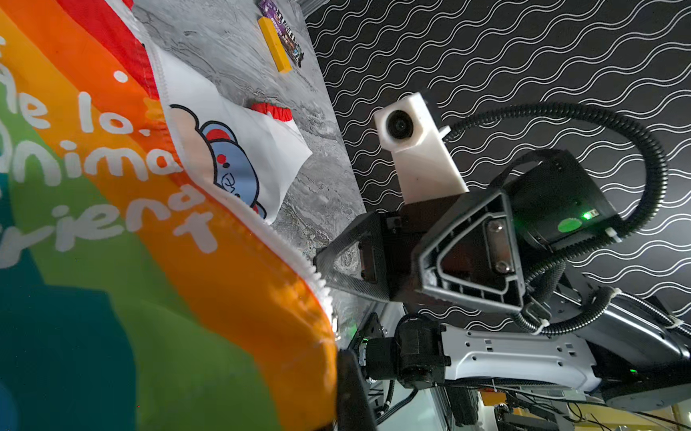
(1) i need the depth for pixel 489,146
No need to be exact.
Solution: 61cm
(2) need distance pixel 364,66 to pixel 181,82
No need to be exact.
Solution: 56cm
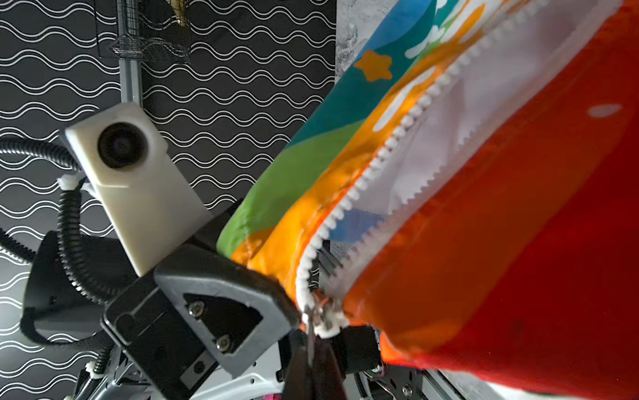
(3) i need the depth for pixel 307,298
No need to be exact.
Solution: 10cm
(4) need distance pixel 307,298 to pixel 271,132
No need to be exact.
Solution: 60cm
